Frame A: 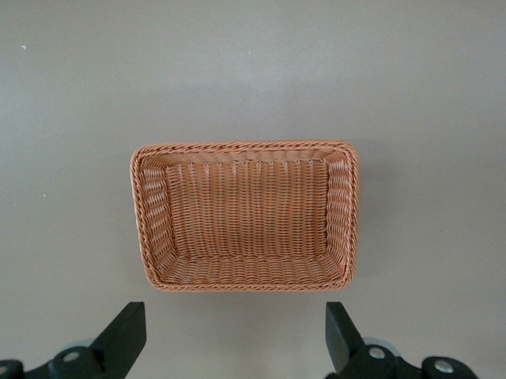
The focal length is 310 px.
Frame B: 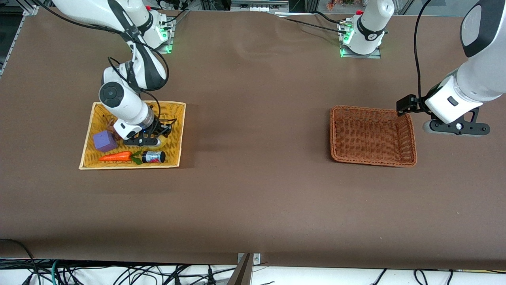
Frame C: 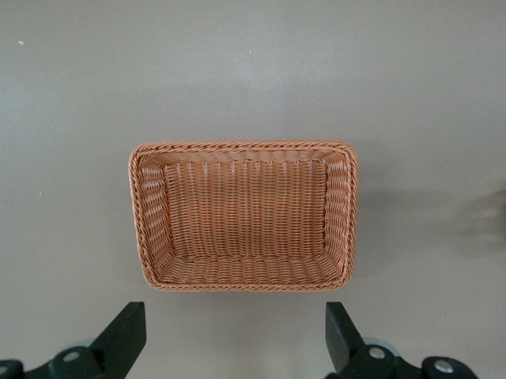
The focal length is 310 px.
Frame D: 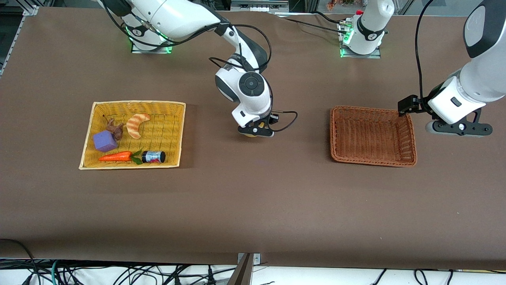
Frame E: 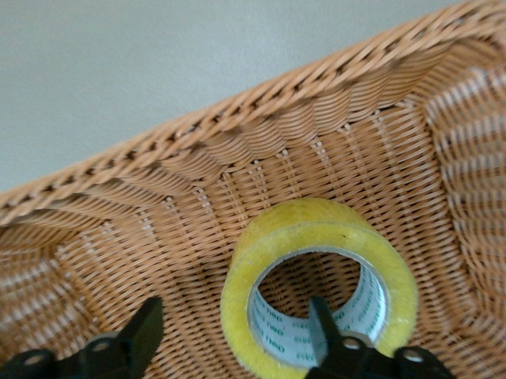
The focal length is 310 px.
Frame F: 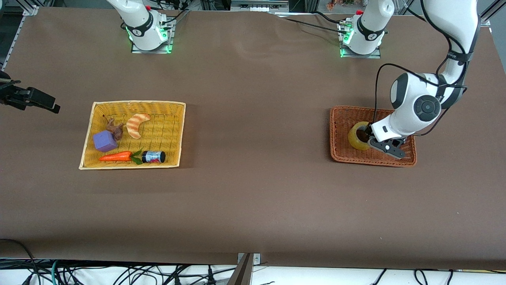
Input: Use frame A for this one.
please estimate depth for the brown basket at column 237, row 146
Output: Roughly 17.7 inches.
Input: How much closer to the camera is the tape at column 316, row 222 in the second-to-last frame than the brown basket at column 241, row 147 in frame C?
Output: 11.5 inches.
